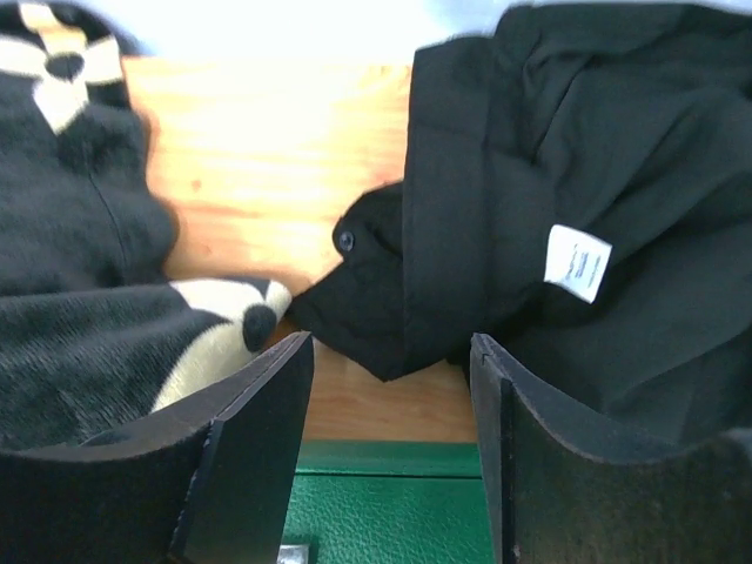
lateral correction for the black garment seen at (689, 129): right
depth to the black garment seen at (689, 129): 271 millimeters
